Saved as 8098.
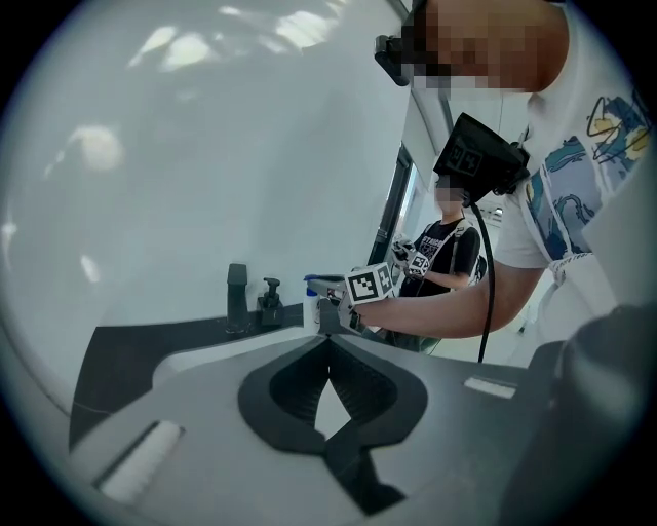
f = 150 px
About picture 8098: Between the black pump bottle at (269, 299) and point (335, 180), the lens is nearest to the black pump bottle at (269, 299).
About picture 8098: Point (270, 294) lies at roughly 41 cm from the camera.
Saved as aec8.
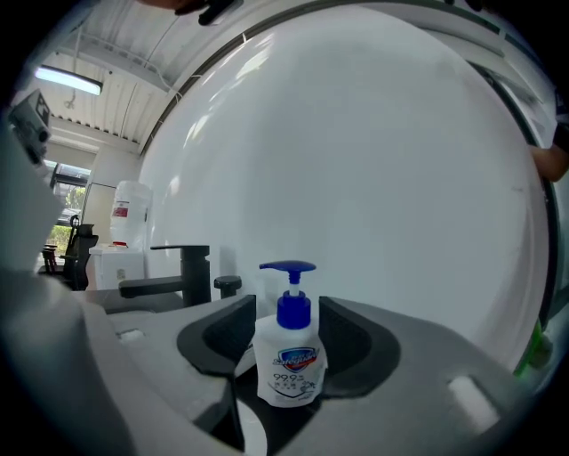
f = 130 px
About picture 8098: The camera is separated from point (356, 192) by 61 cm.
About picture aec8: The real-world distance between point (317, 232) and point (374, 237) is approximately 7 cm.
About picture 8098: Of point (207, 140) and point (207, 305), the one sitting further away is point (207, 305).
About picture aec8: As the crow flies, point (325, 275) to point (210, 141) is 49 cm.
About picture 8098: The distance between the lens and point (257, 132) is 29 cm.
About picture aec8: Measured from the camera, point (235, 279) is 17 cm away.
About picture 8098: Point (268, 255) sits 44 cm from the camera.
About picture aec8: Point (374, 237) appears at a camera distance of 15 cm.
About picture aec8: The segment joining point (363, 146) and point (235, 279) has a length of 26 cm.
